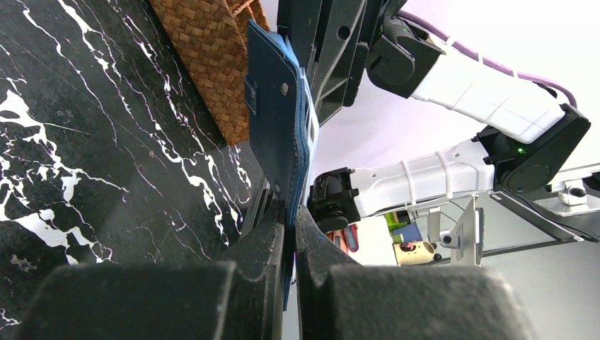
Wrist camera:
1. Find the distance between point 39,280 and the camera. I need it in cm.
16.5
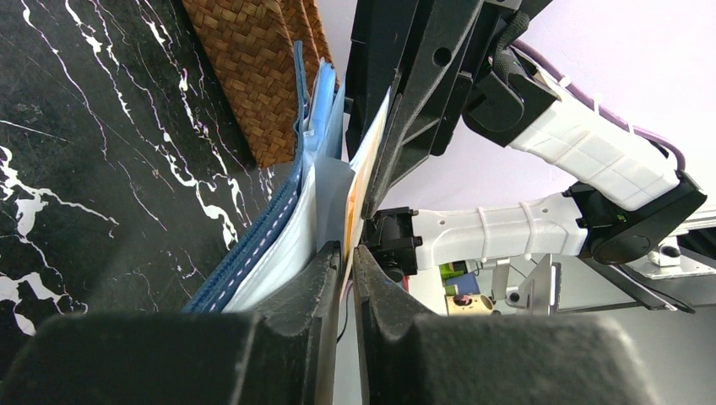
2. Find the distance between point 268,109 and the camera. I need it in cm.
34.4
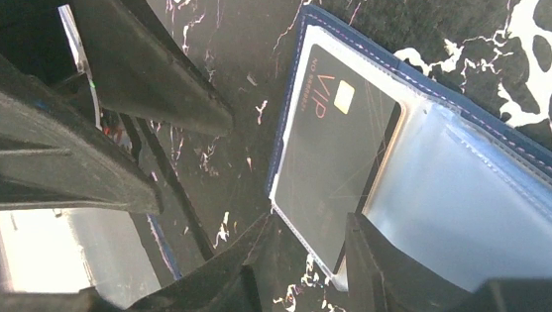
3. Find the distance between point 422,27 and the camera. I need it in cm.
14.0
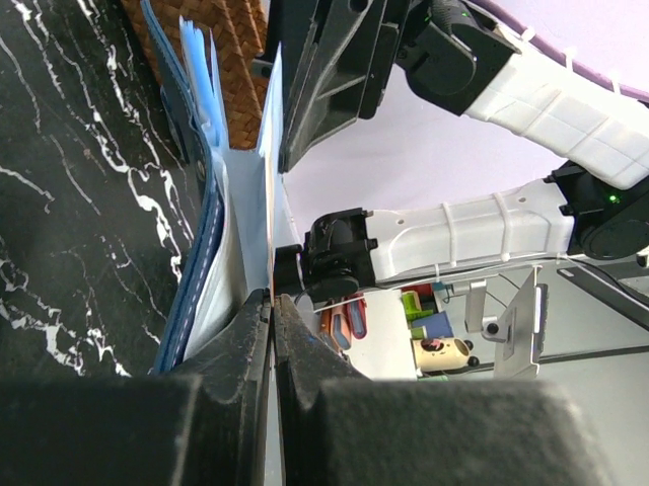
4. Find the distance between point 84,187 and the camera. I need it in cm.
24.9
